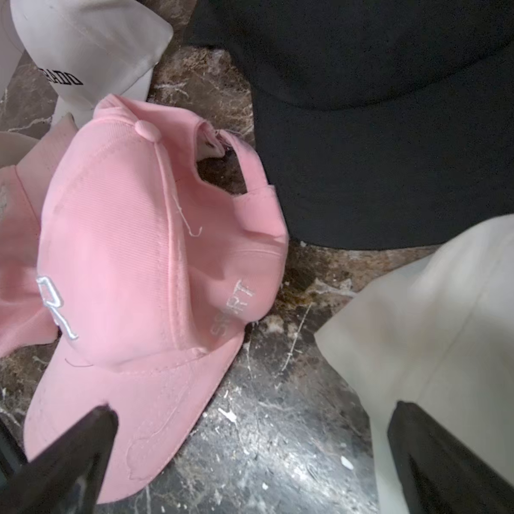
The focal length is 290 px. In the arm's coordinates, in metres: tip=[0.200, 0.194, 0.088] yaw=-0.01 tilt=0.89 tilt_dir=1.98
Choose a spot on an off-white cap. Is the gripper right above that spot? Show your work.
Off-white cap: at (512, 333)
Where the gripper would land: (318, 395)
Error right in the image ≈ 0.086 m
Error up in the image ≈ 0.028 m
Image right, in the arm's axes = (cos(yaw), sin(yaw)) = (cos(-0.01), sin(-0.01)) = (1.000, -0.010)
Image up, in the arm's axes = (-sin(yaw), cos(yaw)) = (0.010, 1.000)
Move = error right × image right + error up × image up = 0.086 × (1.000, -0.010) + 0.028 × (0.010, 1.000) = (0.086, 0.027) m
Target = tip + move = (0.200, 0.194) + (0.086, 0.027) = (0.286, 0.221) m
Distance to move = √(0.086² + 0.027²) = 0.090 m
Lined up (within 0.02 m)? 0.090 ≥ 0.02, so no
